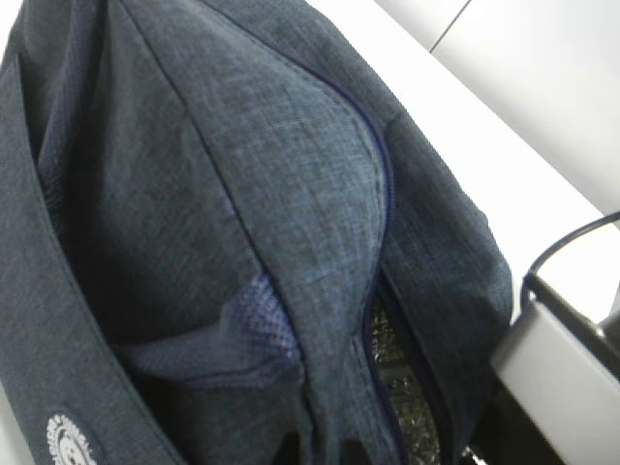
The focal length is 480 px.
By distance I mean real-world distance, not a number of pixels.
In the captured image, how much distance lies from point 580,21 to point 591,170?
0.197 meters

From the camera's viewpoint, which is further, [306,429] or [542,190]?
[542,190]

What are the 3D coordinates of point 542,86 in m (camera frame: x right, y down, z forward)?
(0.318, -0.179, 0.660)

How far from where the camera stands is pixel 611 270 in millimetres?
575

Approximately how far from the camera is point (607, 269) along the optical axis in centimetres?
57.4

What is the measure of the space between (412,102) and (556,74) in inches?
7.98

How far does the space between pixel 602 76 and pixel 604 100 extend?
0.032m

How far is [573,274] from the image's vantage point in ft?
1.778

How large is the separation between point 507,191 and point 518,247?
8.5cm

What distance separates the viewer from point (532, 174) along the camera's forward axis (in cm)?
63.0

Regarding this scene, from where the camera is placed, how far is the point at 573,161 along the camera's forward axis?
0.671 meters

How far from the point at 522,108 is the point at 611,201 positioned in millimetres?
175

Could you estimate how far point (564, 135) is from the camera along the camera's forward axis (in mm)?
666

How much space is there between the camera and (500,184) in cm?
58.8

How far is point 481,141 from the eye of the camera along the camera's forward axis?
2.055 feet

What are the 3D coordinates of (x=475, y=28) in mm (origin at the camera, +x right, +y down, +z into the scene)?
(236, -269, 686)

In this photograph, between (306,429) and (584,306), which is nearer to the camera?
(306,429)

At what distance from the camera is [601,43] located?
1.948 ft

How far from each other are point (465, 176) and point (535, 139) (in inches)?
7.74

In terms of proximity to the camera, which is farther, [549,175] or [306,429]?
[549,175]

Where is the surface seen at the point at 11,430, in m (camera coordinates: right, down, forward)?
(-0.163, 0.116, 0.261)
